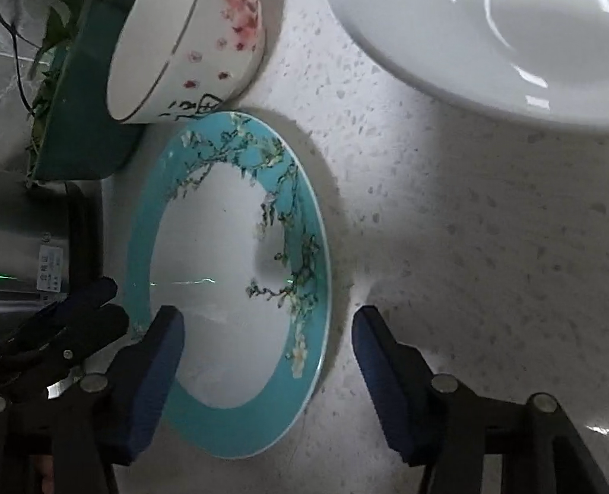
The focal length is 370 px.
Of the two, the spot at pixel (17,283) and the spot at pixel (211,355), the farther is the spot at pixel (17,283).
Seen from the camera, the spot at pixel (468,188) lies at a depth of 120 millimeters.
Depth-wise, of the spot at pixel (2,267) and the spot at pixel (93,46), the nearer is the spot at pixel (93,46).
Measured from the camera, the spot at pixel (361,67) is 150 millimeters away.
